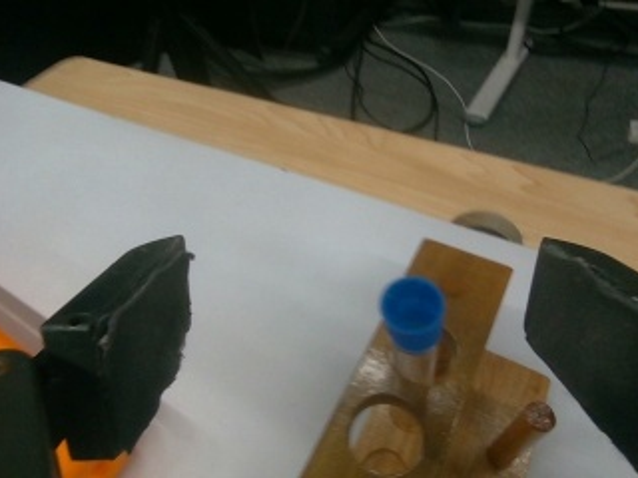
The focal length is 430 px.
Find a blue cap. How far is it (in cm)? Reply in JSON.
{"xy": [413, 297], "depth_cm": 11.1}
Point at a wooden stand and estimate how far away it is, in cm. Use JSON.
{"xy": [445, 417], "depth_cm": 12.9}
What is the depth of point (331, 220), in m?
0.297
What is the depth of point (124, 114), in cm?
45.2
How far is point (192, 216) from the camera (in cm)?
31.7
